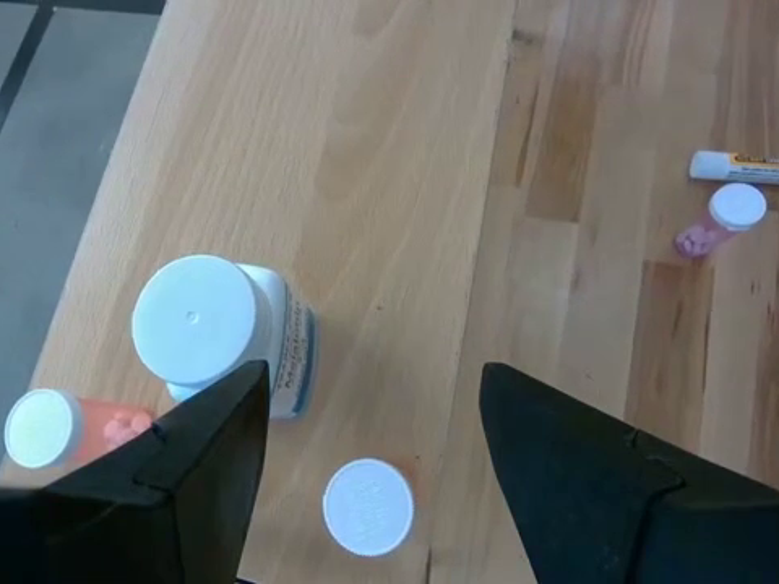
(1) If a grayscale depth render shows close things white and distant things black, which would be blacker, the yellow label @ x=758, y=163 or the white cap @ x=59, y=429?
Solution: The yellow label.
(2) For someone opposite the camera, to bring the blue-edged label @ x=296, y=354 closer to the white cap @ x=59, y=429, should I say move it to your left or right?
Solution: Right.
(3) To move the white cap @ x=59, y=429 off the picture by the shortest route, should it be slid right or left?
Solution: Left.
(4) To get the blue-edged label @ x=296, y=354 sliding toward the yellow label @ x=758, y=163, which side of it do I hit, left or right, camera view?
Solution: Left.
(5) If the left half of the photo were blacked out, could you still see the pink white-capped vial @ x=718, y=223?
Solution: Yes.
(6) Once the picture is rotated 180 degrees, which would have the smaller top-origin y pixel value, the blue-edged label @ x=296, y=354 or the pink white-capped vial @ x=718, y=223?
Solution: The blue-edged label.
